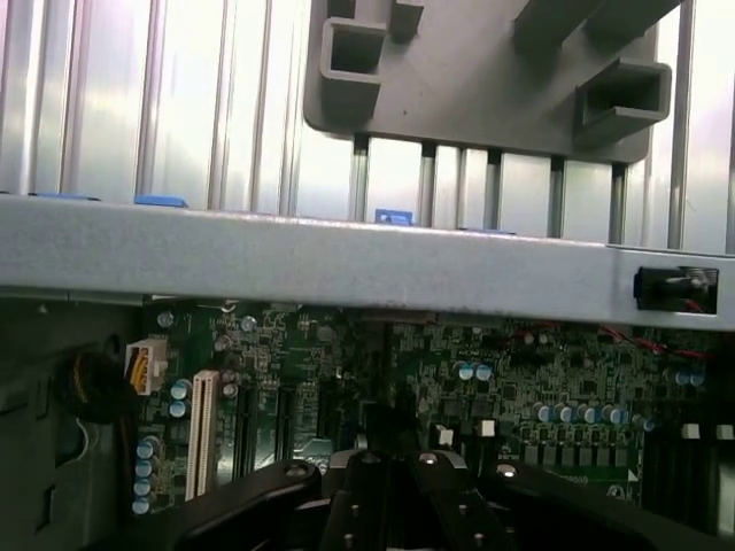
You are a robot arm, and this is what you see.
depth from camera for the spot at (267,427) 23.3 cm.
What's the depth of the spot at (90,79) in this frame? Close to 24.7 cm.
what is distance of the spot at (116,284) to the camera Its depth is about 8.4 cm.
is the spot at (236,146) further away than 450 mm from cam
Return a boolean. false
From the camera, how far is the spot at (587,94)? It's about 25.6 cm away.
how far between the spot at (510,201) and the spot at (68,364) Close to 23.6 cm.
